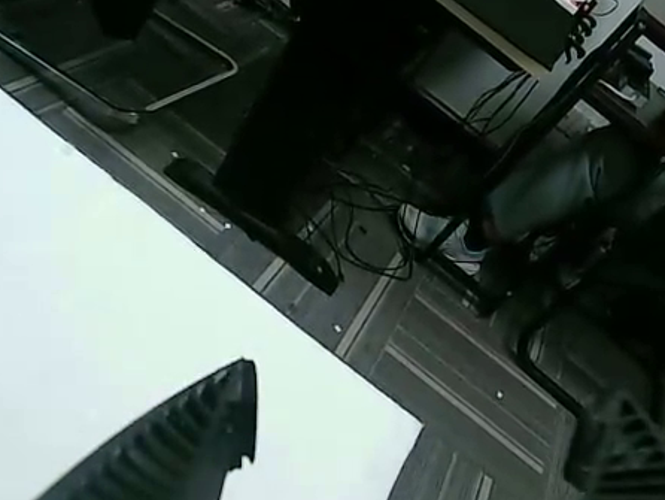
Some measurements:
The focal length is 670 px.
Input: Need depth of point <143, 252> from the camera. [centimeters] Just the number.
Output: 45.8
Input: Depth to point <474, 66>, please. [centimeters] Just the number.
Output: 203.6
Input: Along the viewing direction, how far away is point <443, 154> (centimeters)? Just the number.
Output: 215.8
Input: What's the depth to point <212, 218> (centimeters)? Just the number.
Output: 148.9
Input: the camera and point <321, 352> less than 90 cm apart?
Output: yes
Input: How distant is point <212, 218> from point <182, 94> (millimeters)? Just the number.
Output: 409
